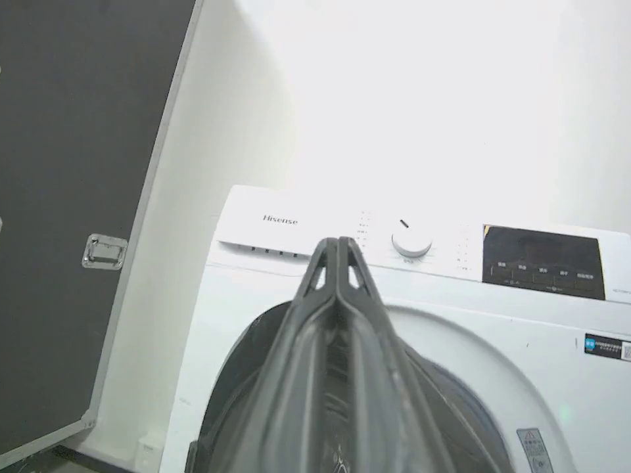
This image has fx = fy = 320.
(1) Give a pixel on a sticker, and its distance along the optical axis in metres.
Solution: <610, 347>, 0.354 m
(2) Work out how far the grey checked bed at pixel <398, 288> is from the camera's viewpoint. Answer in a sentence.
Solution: This image doesn't seem to have a grey checked bed in it.
(3) Check whether the distance from the camera to the spot at pixel <561, 310> exceeds 0.2 m. (yes/no)
Solution: yes
(4) Find the washing machine. Give the pixel, then the depth in metres.
Solution: <519, 328>, 0.379 m
